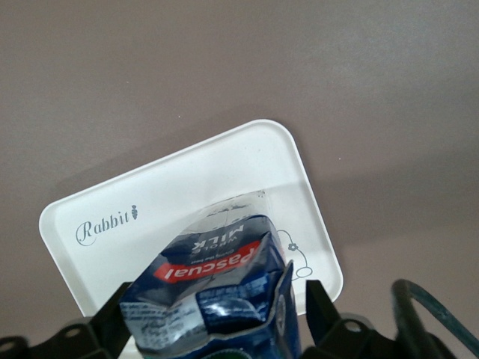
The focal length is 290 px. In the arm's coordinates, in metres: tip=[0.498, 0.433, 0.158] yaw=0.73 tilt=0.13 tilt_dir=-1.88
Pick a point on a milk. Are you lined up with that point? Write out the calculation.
Milk: at (210, 277)
Going straight down, the gripper lands at: (222, 286)
Offset right in the image ≈ 0.001 m
Offset up in the image ≈ 0.026 m
Image right, in the arm's axes = (cos(yaw), sin(yaw)) = (cos(0.73), sin(0.73)) = (0.745, 0.667)
Image up, in the arm's axes = (-sin(yaw), cos(yaw)) = (-0.667, 0.745)
Move = offset right * image right + offset up * image up = 0.001 * (0.745, 0.667) + 0.026 * (-0.667, 0.745) = (-0.017, 0.020) m
Target = tip + move = (0.498, 0.433) + (-0.017, 0.020) = (0.481, 0.453) m
Distance to move = sqrt((-0.017)^2 + 0.020^2) = 0.026 m
Lined up (within 0.02 m)? 0.026 >= 0.02, so no
